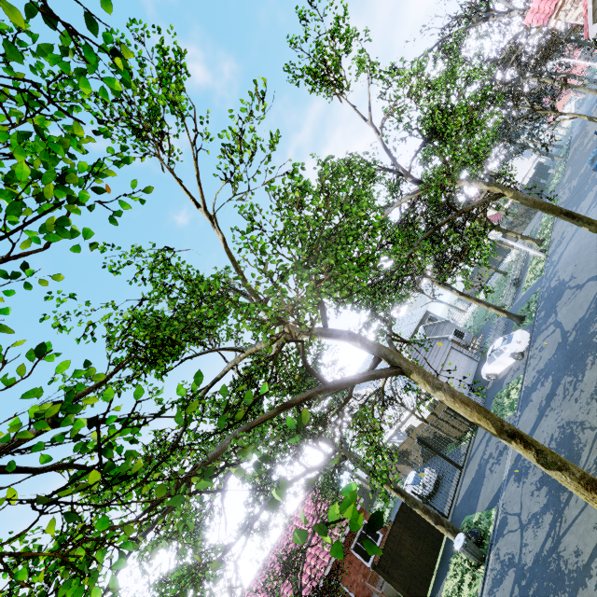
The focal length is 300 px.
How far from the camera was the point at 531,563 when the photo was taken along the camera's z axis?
9.45 m

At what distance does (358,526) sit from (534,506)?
13.5 m

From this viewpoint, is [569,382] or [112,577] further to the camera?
[569,382]

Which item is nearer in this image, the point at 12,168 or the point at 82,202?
the point at 82,202

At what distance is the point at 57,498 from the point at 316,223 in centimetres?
547

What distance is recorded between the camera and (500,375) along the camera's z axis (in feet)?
68.7

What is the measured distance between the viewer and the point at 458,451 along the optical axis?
2000 cm

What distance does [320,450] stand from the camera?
33.4 meters

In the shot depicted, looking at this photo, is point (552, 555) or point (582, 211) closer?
point (552, 555)

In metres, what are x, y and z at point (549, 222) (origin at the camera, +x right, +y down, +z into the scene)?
(28.03, -8.48, 33.28)

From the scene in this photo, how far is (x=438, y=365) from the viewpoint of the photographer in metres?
25.0

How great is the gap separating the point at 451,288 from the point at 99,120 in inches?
996

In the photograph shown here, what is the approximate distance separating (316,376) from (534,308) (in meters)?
22.3

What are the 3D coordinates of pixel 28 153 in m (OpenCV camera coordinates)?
(-3.25, -1.74, 3.59)

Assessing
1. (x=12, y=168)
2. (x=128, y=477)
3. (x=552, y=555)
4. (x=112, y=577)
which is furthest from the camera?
(x=552, y=555)

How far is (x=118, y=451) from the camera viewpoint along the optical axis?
305 cm

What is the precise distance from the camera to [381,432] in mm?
10086

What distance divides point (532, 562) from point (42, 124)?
15.4 meters

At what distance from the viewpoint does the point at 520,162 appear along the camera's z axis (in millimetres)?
65562

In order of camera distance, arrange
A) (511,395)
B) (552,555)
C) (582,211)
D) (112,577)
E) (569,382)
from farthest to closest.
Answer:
(582,211), (511,395), (569,382), (552,555), (112,577)

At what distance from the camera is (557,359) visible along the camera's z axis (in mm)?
15062

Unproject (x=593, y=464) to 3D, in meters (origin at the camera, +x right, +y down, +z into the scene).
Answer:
(9.25, 5.19, 9.35)

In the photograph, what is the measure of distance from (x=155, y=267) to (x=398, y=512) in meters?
17.1
